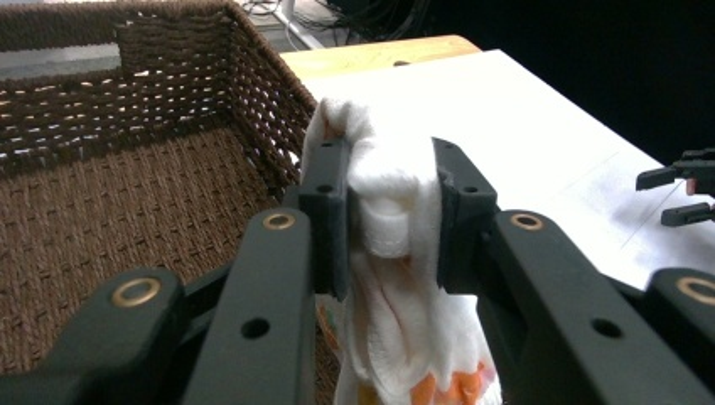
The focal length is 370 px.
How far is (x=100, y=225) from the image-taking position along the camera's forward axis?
268mm

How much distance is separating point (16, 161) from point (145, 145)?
89 mm

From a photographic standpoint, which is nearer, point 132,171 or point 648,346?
point 648,346

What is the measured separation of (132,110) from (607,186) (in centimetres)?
58.2

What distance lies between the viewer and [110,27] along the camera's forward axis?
0.259 m

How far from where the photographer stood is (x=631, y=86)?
3.362ft

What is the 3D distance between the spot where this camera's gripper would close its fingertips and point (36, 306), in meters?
0.243

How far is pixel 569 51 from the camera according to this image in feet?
3.744

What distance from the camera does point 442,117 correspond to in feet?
1.674

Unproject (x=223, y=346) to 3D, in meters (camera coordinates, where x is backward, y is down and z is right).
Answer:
(-0.050, 0.020, -0.019)

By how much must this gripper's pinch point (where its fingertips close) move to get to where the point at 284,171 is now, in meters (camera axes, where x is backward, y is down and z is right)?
(-0.192, -0.021, -0.065)

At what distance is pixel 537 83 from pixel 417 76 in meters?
0.272

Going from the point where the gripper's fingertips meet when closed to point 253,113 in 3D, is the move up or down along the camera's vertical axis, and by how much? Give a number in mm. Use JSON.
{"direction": "up", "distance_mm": 73}

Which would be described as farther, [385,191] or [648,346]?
[385,191]

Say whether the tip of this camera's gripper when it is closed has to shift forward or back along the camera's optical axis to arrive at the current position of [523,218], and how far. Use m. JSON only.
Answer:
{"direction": "back", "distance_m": 0.027}

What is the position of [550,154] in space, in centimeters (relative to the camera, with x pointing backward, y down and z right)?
(-52.5, -6.9, 27.8)

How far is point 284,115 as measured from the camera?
0.284 m

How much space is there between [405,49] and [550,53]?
0.779m

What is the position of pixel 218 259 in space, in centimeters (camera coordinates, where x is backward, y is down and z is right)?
(-27.5, 4.3, -10.5)

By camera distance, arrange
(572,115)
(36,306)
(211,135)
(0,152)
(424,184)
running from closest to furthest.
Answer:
(424,184)
(36,306)
(0,152)
(211,135)
(572,115)

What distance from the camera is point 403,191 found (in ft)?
0.295

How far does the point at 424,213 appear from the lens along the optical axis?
3.59 inches

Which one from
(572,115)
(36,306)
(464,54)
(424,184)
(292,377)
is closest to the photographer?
(292,377)

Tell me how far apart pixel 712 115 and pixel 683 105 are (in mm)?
63

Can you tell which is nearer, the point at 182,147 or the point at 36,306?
the point at 36,306

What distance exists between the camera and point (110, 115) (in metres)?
0.307

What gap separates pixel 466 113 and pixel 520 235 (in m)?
0.498
